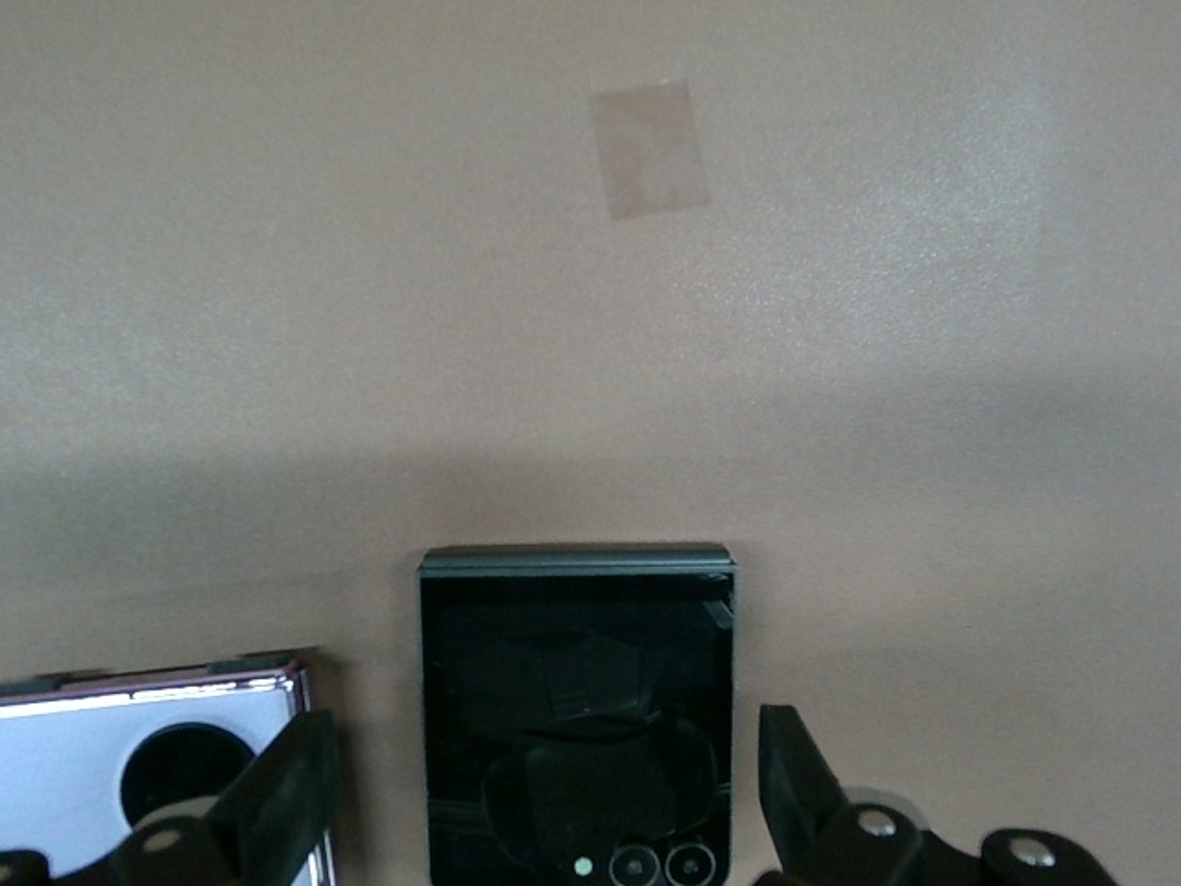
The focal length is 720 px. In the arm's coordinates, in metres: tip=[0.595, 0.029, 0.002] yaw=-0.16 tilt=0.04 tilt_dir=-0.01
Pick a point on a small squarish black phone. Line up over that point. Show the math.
Small squarish black phone: pixel (578, 711)
Going straight down, the gripper lands at: (551, 721)
Gap right in the image ~ 0.007 m
Gap up in the image ~ 0.003 m
Image right, in the arm's axes = (cos(yaw), sin(yaw)) = (cos(-0.16), sin(-0.16)) = (0.987, -0.159)
Image up, in the arm's axes = (-sin(yaw), cos(yaw)) = (0.159, 0.987)
Move = gap right * image right + gap up * image up = 0.007 * (0.987, -0.159) + 0.003 * (0.159, 0.987) = (0.007, 0.002) m
Goal = tip + move = (0.595, 0.029) + (0.007, 0.002) = (0.602, 0.031) m
Distance to move = sqrt(0.007**2 + 0.002**2) = 0.007 m
Lined up to begin with (within 0.02 m)? 0.007 < 0.02, so yes
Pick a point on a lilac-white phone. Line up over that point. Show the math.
Lilac-white phone: pixel (146, 766)
Going straight down, the gripper lands at: (551, 721)
Gap right in the image ~ -0.090 m
Gap up in the image ~ -0.005 m
Image right, in the arm's axes = (cos(yaw), sin(yaw)) = (cos(-0.16), sin(-0.16)) = (0.987, -0.159)
Image up, in the arm's axes = (-sin(yaw), cos(yaw)) = (0.159, 0.987)
Move = gap right * image right + gap up * image up = -0.090 * (0.987, -0.159) + (-0.005) * (0.159, 0.987) = (-0.090, 0.009) m
Goal = tip + move = (0.595, 0.029) + (-0.090, 0.009) = (0.505, 0.038) m
Distance to move = sqrt((-0.090)**2 + 0.009**2) = 0.090 m
Lined up to begin with (within 0.02 m)? 0.090 >= 0.02, so no
